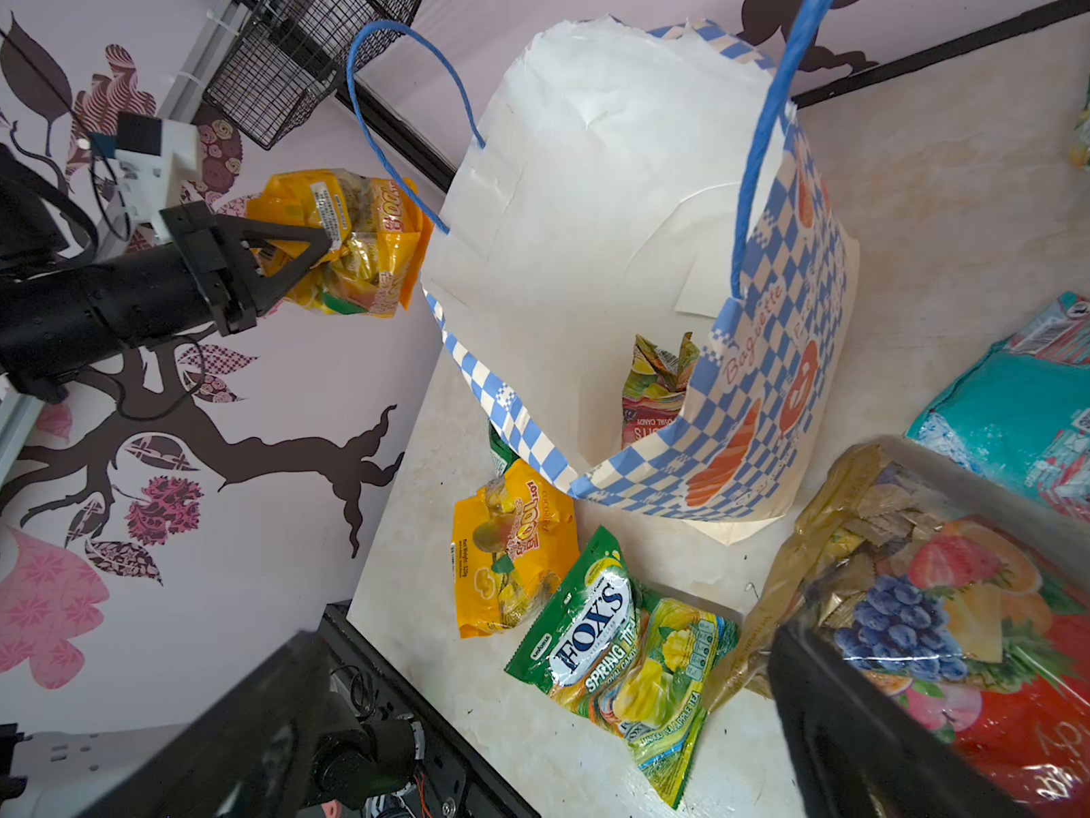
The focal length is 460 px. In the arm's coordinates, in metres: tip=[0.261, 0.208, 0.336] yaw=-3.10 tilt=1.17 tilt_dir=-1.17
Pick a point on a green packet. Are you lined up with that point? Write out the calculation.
Green packet: at (618, 652)
Going straight down, the gripper lands at: (866, 695)
Gap right in the picture ≈ -0.167 m
Gap up in the picture ≈ 0.029 m
Picture right, in the arm's axes = (cos(yaw), sin(yaw)) = (cos(-3.10), sin(-3.10)) = (-0.999, -0.042)
Picture up, in the arm's axes = (-sin(yaw), cos(yaw)) = (0.042, -0.999)
Move = gap right × picture right + gap up × picture up = -0.167 × (-0.999, -0.042) + 0.029 × (0.042, -0.999) = (0.168, -0.022) m
Goal = tip + move = (0.261, 0.208) + (0.168, -0.022) = (0.429, 0.186) m
Distance to move = √(0.168² + (-0.022)²) = 0.169 m
Lined up (within 0.02 m)? 0.169 ≥ 0.02, so no
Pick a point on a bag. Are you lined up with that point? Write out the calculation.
Bag: at (599, 208)
Going straight down, the gripper lands at: (866, 695)
Gap right in the picture ≈ -0.079 m
Gap up in the picture ≈ 0.372 m
Picture right, in the arm's axes = (cos(yaw), sin(yaw)) = (cos(-3.10), sin(-3.10)) = (-0.999, -0.042)
Picture up, in the arm's axes = (-sin(yaw), cos(yaw)) = (0.042, -0.999)
Move = gap right × picture right + gap up × picture up = -0.079 × (-0.999, -0.042) + 0.372 × (0.042, -0.999) = (0.095, -0.368) m
Goal = tip + move = (0.261, 0.208) + (0.095, -0.368) = (0.356, -0.160) m
Distance to move = √(0.095² + (-0.368)²) = 0.380 m
Lined up (within 0.02 m)? 0.380 ≥ 0.02, so no
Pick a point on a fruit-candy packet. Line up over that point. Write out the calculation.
Fruit-candy packet: at (514, 526)
Going straight down, the gripper lands at: (866, 695)
Gap right in the picture ≈ -0.262 m
Gap up in the picture ≈ 0.140 m
Picture right, in the arm's axes = (cos(yaw), sin(yaw)) = (cos(-3.10), sin(-3.10)) = (-0.999, -0.042)
Picture up, in the arm's axes = (-sin(yaw), cos(yaw)) = (0.042, -0.999)
Move = gap right × picture right + gap up × picture up = -0.262 × (-0.999, -0.042) + 0.140 × (0.042, -0.999) = (0.268, -0.129) m
Goal = tip + move = (0.261, 0.208) + (0.268, -0.129) = (0.529, 0.079) m
Distance to move = √(0.268² + (-0.129)²) = 0.297 m
Lined up before the move (within 0.02 m)? 0.297 ≥ 0.02, so no
